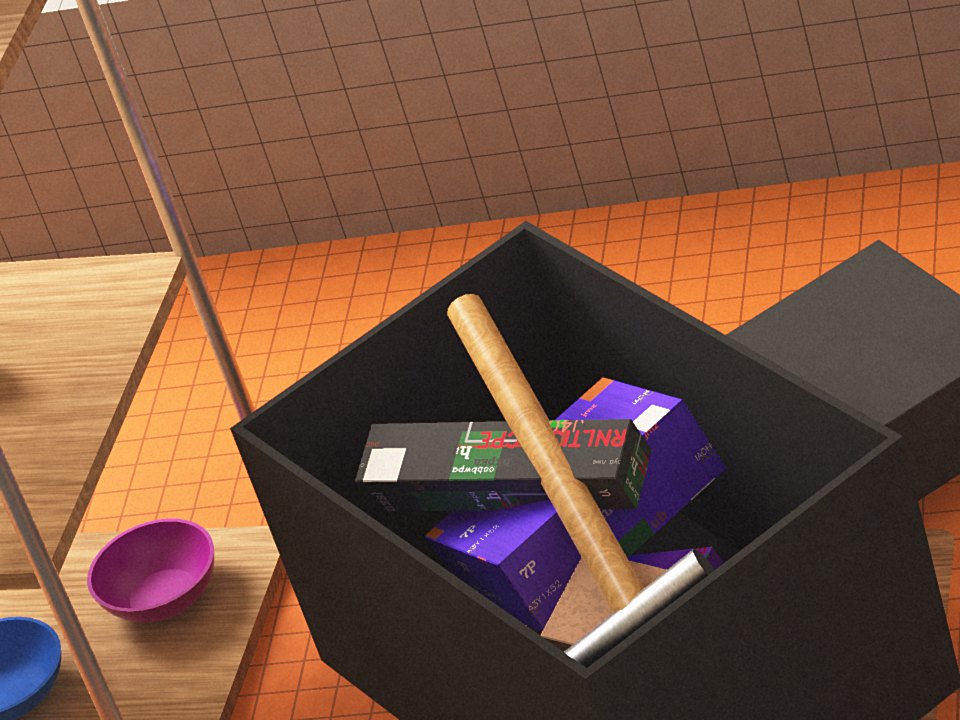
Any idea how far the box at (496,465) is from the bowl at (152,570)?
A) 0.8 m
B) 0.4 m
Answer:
B
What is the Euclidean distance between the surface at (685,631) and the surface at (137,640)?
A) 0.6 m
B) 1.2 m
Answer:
A
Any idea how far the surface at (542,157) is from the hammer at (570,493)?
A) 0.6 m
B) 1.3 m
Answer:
A
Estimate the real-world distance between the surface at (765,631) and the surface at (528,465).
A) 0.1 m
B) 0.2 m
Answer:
B
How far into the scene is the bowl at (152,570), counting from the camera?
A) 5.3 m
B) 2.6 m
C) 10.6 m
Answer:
B
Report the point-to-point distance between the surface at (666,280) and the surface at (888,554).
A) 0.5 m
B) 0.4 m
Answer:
A
